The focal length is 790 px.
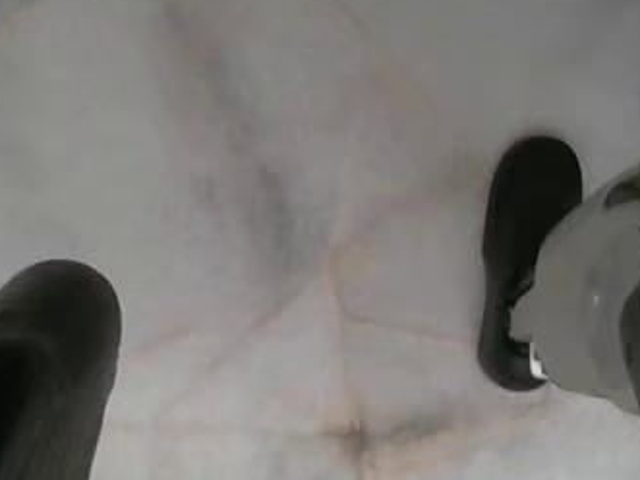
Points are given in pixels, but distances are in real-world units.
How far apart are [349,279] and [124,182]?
181mm

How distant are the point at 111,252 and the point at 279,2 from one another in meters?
0.22

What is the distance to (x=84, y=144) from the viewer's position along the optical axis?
58.5 cm

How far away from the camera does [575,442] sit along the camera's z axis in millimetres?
594

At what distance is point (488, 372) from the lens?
588 millimetres

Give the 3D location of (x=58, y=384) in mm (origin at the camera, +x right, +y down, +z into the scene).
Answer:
(-26, 14, 78)

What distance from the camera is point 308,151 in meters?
0.58

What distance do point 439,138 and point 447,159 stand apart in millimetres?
16

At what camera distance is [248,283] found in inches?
23.25

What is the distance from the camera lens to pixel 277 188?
58.3 centimetres

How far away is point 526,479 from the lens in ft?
1.96

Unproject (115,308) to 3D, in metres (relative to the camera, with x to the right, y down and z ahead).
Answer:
(-0.026, 0.009, 0.101)

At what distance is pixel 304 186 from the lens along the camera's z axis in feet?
1.91

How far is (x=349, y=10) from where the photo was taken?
570 millimetres

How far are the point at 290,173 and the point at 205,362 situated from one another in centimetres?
15.7

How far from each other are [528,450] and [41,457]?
0.57m

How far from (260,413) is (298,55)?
26.8cm

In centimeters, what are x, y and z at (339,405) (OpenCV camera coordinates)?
(1.5, 12.6, 59.8)
